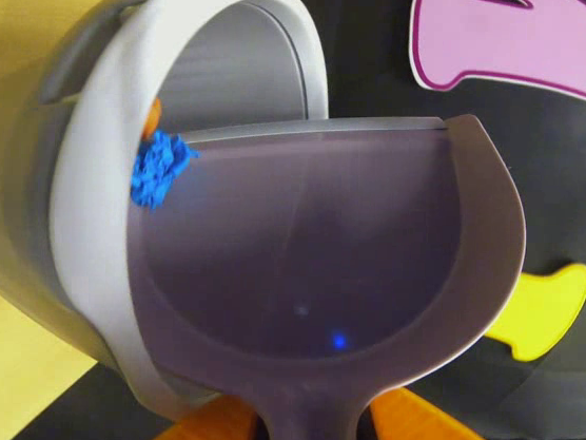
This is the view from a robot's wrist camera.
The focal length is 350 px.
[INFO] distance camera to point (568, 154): 28 cm.
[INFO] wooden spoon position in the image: No wooden spoon in view.
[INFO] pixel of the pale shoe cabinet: Not in the image.
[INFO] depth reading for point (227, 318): 15 cm.
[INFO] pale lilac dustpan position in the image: (318, 249)
